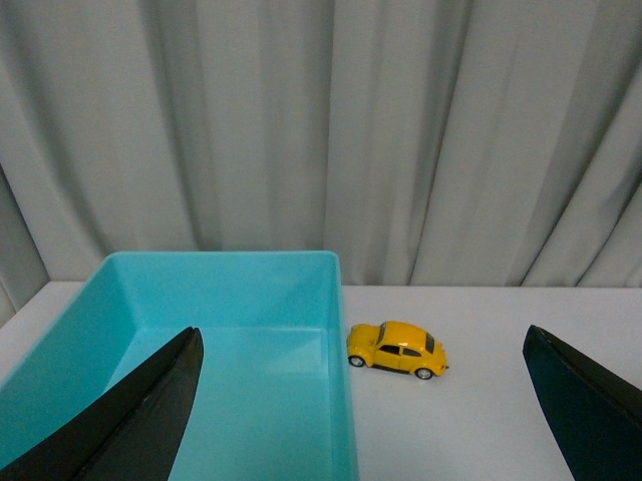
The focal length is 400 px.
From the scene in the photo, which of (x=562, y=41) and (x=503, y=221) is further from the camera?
(x=503, y=221)

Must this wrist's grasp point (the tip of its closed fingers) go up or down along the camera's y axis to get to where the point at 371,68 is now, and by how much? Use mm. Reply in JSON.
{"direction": "up", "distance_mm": 192}

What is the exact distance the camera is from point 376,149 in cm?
43.5

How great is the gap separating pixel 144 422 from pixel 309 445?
12.16 inches

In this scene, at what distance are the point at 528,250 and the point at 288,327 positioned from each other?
32.4cm

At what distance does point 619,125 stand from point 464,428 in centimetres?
34.2

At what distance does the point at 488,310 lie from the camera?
509 mm

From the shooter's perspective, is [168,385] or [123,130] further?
[123,130]

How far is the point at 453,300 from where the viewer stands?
1.722 feet

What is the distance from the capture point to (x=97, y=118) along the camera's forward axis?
41.8 cm

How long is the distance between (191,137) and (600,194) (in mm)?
468

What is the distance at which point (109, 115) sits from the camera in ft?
1.32

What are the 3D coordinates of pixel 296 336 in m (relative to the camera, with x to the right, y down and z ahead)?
(-0.028, 0.103, 0.459)

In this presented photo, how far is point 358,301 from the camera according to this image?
519 mm

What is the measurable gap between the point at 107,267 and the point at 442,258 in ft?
1.29

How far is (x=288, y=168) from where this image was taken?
453mm

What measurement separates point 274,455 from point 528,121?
0.40 meters

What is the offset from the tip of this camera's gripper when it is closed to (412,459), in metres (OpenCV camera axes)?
(0.071, 0.163, 0.241)

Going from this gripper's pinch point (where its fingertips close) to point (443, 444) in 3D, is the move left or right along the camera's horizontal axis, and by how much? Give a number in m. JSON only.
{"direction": "right", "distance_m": 0.101}

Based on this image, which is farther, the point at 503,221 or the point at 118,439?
the point at 503,221

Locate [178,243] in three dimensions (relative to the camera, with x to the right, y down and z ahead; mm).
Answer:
(-177, -4, 497)

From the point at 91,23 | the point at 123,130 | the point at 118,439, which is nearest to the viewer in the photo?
the point at 118,439

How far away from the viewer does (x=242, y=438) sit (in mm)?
352

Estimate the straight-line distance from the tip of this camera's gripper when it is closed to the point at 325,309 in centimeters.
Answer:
35.8

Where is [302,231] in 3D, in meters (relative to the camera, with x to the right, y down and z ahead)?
(-0.023, -0.018, 0.506)

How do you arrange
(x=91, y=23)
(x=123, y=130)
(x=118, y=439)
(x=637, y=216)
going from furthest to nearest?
1. (x=637, y=216)
2. (x=123, y=130)
3. (x=91, y=23)
4. (x=118, y=439)

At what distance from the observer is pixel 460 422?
1.222 feet
